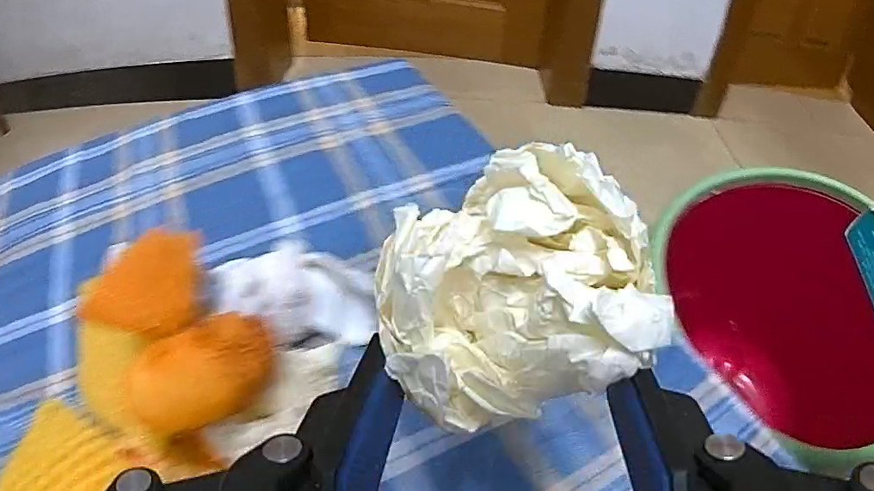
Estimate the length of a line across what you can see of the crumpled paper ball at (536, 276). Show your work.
Physical span: about 6.0 cm
Edge pixels: (380, 339), (647, 232)
Apparent span = sqrt((647 - 380)^2 + (339 - 232)^2) = 288 px
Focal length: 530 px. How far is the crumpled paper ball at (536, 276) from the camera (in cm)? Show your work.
Depth = focal length * physical span / apparent span = 530 * 6.0 / 288 = 11.0 cm
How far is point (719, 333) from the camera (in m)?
0.516
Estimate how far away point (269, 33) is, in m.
1.304
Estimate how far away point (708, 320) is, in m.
0.505
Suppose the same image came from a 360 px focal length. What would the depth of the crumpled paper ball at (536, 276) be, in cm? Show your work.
Depth = focal length * physical span / apparent span = 360 * 6.0 / 288 = 7.5 cm
